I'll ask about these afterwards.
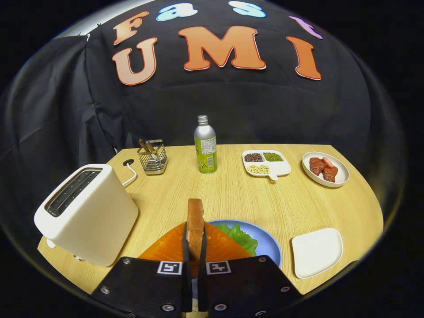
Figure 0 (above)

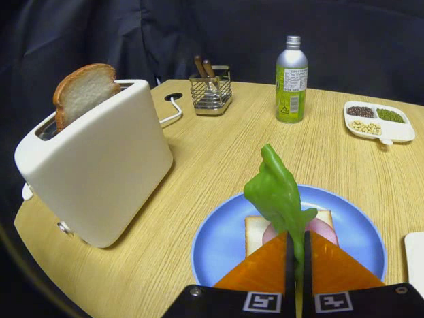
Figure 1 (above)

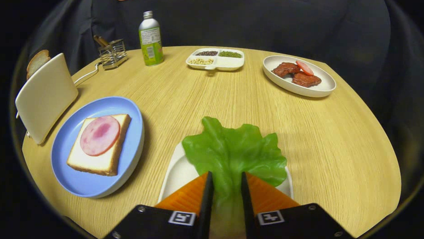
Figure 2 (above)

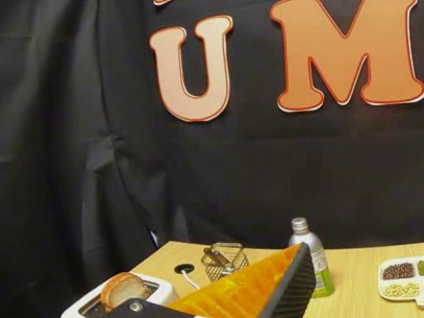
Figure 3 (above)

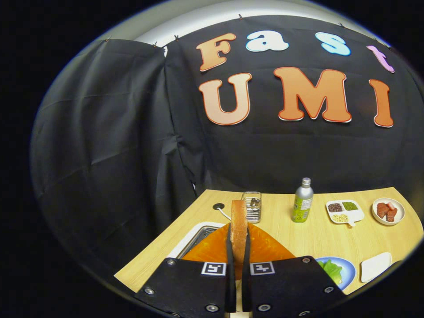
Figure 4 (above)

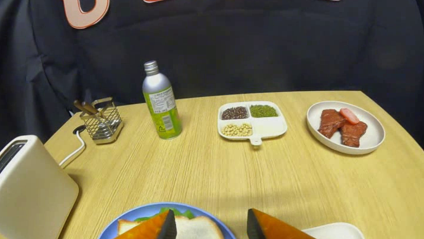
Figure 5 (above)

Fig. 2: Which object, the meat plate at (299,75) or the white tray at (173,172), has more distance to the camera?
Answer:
meat plate
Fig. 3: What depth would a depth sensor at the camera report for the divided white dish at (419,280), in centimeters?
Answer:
52.8
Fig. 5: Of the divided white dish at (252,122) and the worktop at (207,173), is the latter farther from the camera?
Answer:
No
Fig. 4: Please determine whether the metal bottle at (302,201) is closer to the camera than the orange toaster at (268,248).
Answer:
No
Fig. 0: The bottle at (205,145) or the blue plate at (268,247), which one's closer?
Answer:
blue plate
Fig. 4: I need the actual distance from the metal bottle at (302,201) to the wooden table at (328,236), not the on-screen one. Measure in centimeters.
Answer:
18.2
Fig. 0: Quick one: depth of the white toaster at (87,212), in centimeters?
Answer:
14.4
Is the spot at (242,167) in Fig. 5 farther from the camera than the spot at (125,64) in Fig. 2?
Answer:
No
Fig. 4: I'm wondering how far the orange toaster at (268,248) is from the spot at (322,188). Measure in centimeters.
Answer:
73.5
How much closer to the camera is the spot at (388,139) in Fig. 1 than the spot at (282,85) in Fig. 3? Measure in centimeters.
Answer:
51.6
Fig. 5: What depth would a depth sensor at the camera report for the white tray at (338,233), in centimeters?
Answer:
18.2
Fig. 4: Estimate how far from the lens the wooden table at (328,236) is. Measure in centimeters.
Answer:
28.6
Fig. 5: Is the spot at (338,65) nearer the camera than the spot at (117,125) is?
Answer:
No
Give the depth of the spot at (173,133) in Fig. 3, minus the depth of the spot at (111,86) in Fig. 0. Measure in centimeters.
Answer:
45.0
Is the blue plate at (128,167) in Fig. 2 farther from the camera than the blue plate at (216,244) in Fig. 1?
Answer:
No
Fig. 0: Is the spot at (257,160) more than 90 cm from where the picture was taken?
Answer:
No
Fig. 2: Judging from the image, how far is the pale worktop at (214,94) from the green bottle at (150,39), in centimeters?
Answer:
27.3
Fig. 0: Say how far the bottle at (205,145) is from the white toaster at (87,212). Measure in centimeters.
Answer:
33.9
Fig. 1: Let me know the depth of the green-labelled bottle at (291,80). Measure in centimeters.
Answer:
36.8
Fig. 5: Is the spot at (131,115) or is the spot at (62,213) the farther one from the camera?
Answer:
spot at (131,115)
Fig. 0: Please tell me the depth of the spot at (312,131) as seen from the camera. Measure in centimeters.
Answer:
61.2
